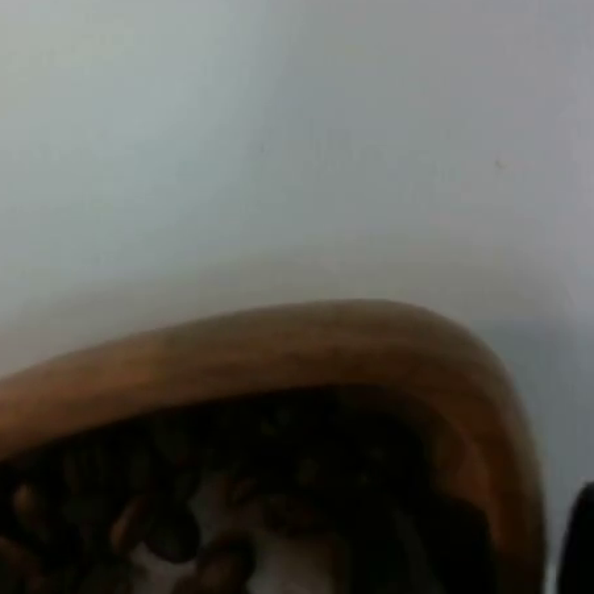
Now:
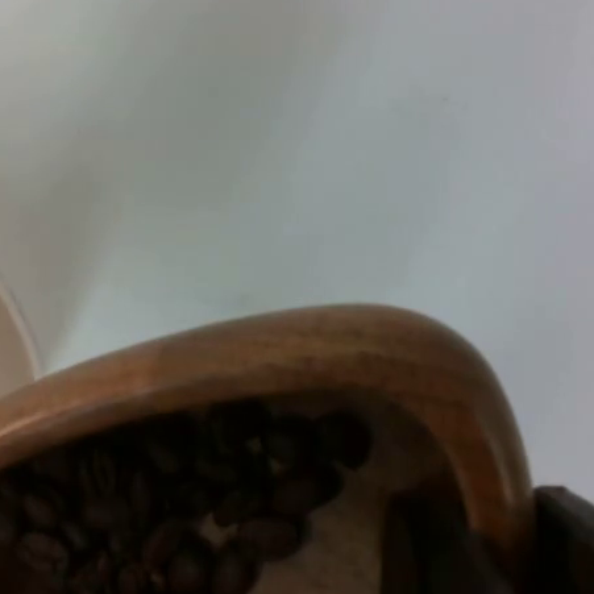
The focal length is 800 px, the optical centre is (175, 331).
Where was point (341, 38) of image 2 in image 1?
out of view
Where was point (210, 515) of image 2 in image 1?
moved
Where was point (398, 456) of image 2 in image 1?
moved
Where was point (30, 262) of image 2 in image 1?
out of view
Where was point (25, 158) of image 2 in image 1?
out of view
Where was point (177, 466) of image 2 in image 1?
moved
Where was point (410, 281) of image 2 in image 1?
out of view
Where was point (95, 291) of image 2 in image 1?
out of view
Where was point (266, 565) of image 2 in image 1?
moved
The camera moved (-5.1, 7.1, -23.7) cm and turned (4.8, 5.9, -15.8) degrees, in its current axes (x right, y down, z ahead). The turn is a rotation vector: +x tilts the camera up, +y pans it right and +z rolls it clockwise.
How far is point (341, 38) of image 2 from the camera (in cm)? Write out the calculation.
Match in image 1: out of view, so can't triangulate
Estimated depth ≈ 35.7 cm
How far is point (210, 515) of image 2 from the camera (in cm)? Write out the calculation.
Match in image 1: it moved, so can't triangulate
Estimated depth ≈ 13.8 cm
